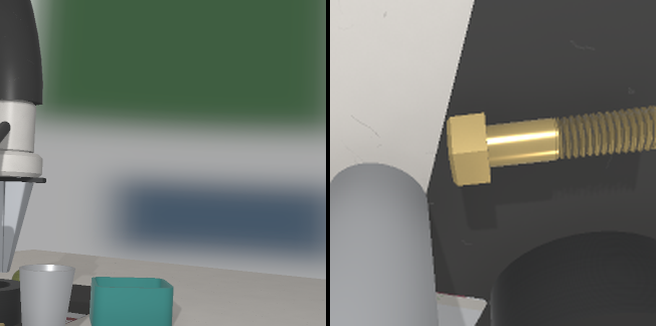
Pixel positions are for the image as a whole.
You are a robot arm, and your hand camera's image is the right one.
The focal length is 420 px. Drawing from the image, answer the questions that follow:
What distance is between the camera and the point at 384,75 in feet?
0.521

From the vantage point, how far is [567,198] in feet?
0.652

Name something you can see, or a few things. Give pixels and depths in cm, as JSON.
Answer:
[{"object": "cup", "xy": [353, 291], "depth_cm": 11.7}, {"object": "bolt", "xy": [545, 140], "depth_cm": 15.6}]

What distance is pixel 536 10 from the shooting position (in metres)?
0.149

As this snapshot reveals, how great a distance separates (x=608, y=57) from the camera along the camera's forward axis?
16.0 centimetres

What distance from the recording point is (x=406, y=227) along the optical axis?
0.154 metres
